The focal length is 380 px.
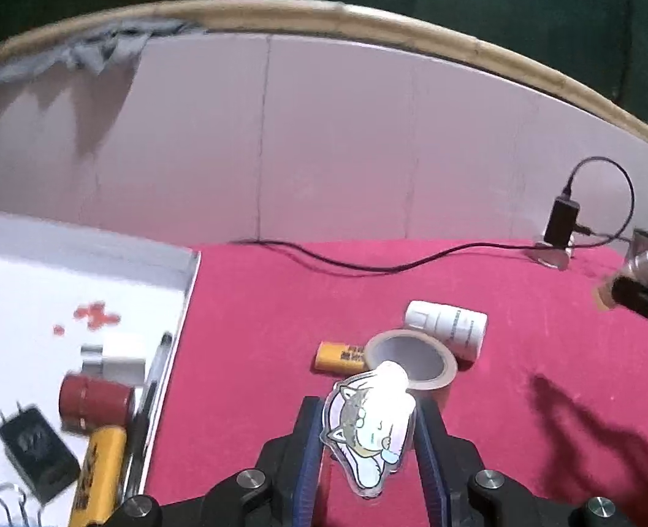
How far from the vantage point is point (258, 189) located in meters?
0.434

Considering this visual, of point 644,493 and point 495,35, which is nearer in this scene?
point 644,493

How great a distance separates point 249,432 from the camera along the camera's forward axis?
0.196 metres

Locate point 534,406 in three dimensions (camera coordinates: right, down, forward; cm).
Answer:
(14.6, 9.6, 21.9)

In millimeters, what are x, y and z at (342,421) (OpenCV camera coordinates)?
(5, 48, 109)

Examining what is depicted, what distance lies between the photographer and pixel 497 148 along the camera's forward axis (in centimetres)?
48.7

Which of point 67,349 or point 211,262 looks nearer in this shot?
point 67,349

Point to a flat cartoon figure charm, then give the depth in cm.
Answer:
[369, 446], 10.1 cm

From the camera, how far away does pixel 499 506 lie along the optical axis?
57 mm

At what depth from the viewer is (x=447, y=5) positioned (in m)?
0.588

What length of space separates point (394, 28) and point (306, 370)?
43.1 centimetres

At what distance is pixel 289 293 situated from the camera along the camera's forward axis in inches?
13.67

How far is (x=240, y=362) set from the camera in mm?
253

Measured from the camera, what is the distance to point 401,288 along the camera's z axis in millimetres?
370

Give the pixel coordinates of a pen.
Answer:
[144, 413]

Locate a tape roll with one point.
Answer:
[412,357]

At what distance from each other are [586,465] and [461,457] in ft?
0.561

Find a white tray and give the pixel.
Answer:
(35, 262)

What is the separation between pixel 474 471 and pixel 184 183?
0.412 m

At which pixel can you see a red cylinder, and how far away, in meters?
[96,409], 0.160 meters

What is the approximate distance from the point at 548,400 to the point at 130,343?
0.938 ft

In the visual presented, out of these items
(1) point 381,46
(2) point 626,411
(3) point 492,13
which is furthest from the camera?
(3) point 492,13
